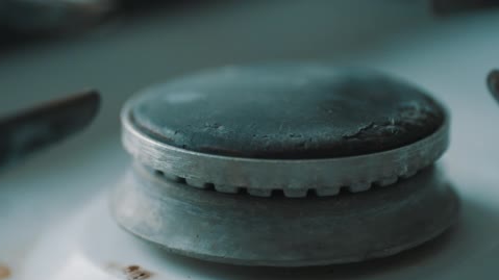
From the burner cap at (287, 161) to point (133, 222) it is 4.2 centimetres.
The actual distance between the metal burner cap at (284, 130) and the burner ring at (284, 169) is close to 1.1 centimetres.
Looking through the camera, the burner ring at (284, 169) is about 20.0 centimetres away.
Point (226, 128) is at a depth of 20.9 centimetres.
In this image, the depth of the metal burner cap at (284, 130) is roughly 20.6 centimetres.
From the food debris at (130, 272) to the gray metal disc at (283, 220) it is 3.6 centimetres.
